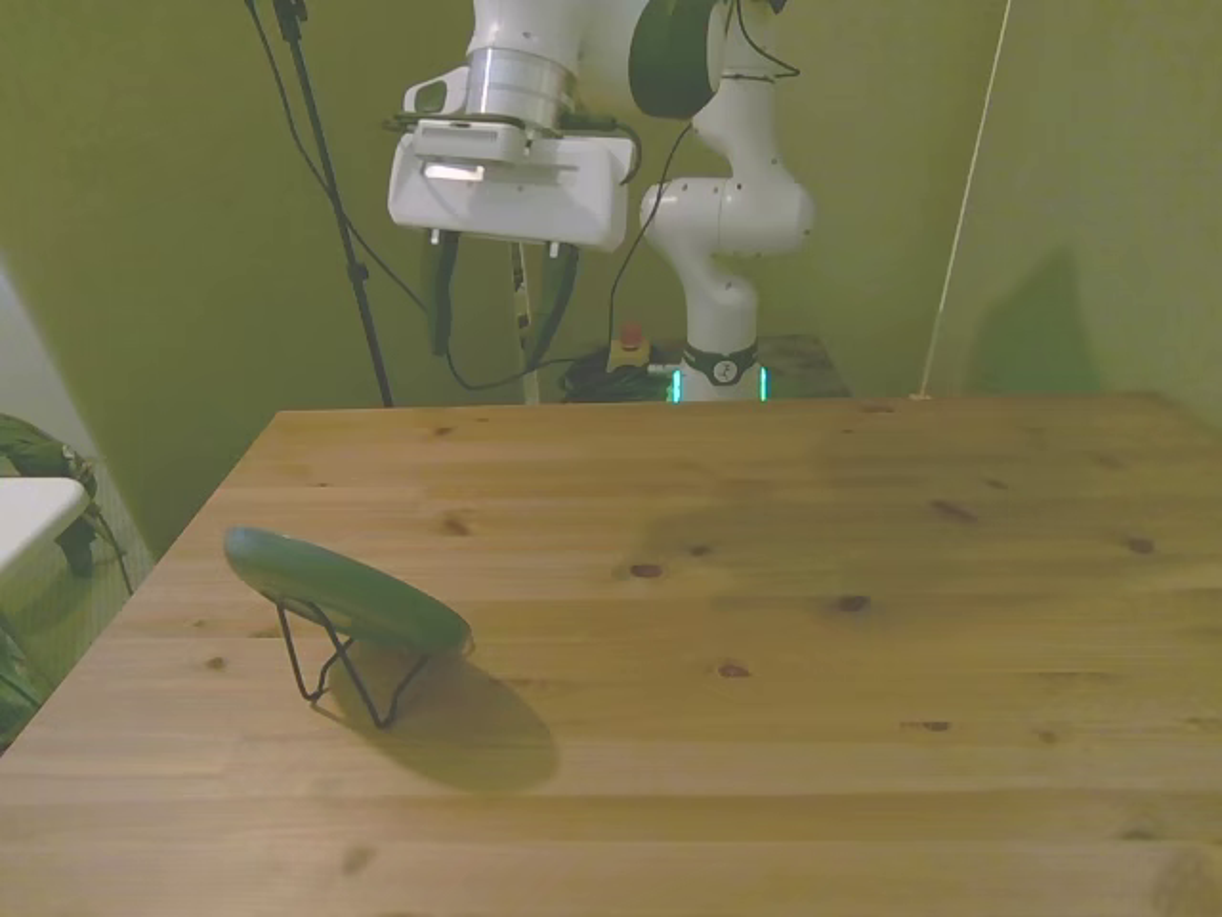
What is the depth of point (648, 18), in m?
0.570
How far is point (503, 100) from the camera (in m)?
0.533
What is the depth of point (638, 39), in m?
0.575
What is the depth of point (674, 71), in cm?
57.8
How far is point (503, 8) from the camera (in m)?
0.528
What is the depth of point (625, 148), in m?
0.541
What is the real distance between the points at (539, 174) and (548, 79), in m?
0.066
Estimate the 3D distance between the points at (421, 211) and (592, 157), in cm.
15.2
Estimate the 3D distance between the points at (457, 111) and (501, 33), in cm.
6.2
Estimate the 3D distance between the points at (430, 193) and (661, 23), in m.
0.220
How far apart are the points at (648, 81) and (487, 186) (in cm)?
15.5
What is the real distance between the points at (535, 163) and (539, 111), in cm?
3.5
